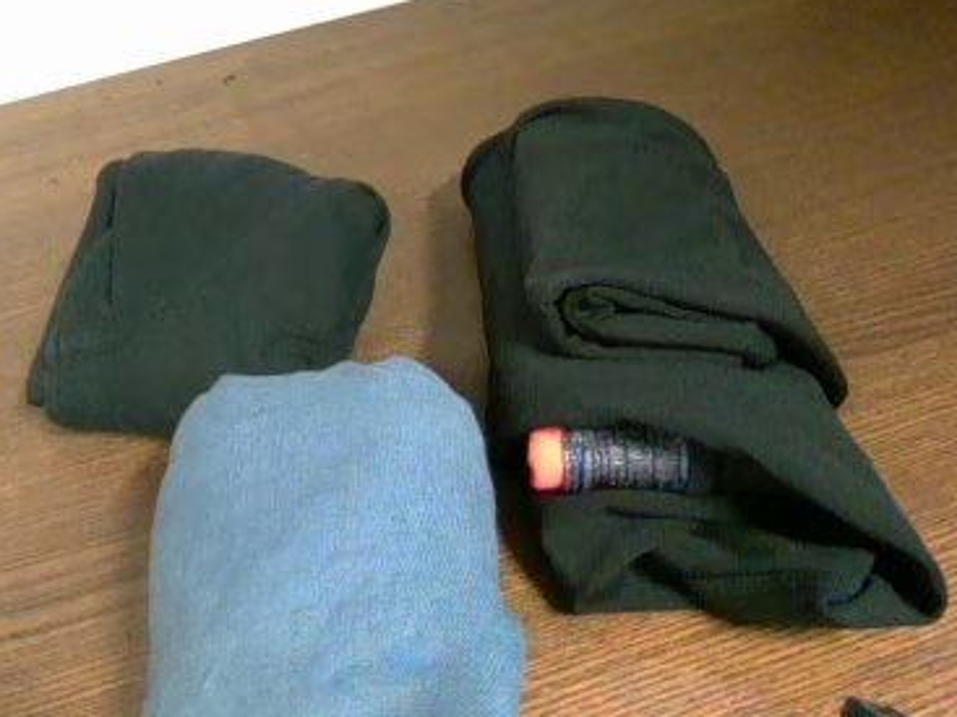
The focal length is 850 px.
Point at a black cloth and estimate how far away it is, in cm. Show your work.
Pixel: (230, 246)
Edge pixels: (72, 266), (354, 342)
Span in pixels = √((354 - 72)² + (342 - 266)²) = 292 px
Real span ≈ 10.8 cm
Distance from the camera = focal length · real span / span in pixels = 850 · 10.8 / 292 = 31.4 cm
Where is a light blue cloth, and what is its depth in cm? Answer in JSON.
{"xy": [335, 673], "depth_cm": 18.3}
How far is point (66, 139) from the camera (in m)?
0.50
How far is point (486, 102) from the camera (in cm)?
47.6
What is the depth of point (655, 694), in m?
0.23
